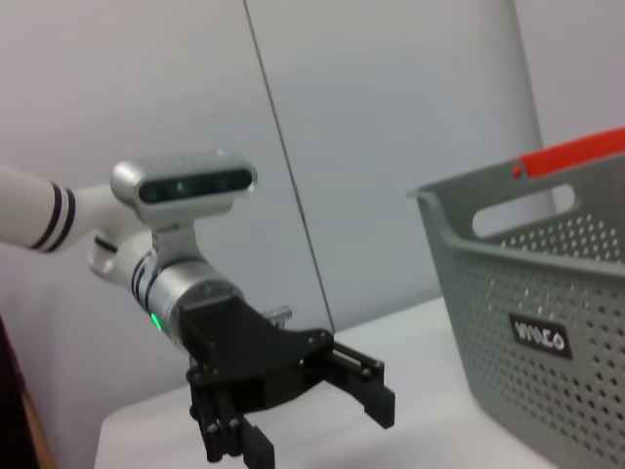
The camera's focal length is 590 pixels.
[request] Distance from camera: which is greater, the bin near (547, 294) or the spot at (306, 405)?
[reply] spot at (306, 405)
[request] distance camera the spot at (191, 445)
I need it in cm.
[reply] 59.7
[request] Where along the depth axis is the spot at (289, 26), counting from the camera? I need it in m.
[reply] 0.791
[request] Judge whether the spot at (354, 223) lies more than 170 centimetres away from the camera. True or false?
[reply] false
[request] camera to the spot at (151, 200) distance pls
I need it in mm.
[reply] 406
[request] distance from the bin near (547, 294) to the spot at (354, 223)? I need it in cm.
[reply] 50.8
